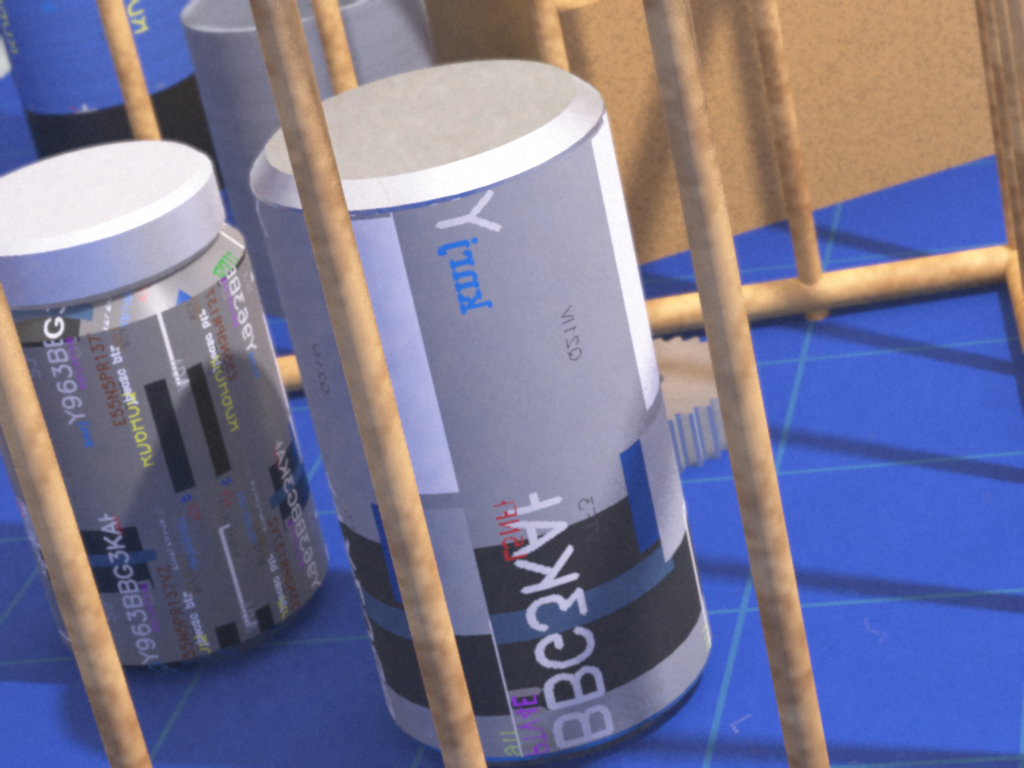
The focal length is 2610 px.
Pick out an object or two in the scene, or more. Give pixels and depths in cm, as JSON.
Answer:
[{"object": "jar", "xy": [159, 403], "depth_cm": 52.9}]

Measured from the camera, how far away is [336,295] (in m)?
0.368

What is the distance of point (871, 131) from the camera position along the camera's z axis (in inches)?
28.29

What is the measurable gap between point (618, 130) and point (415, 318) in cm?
25.2

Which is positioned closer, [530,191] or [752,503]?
[752,503]

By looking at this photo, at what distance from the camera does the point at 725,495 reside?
1.906 feet

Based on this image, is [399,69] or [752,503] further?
[399,69]

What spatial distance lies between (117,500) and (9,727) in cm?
5.8

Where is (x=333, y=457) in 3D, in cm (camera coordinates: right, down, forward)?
(-3.3, 1.4, 48.4)

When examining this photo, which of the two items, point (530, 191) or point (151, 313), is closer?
point (530, 191)

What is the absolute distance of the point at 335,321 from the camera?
1.214ft

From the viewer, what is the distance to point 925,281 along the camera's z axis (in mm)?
647

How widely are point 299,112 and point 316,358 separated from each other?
121 mm

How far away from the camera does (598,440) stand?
1.550ft

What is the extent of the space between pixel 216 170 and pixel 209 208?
0.307 meters

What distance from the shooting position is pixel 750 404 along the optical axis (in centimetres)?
37.0

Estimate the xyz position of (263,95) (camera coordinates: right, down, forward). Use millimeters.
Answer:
(-66, -77, 696)

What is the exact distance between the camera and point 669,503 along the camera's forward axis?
19.41 inches
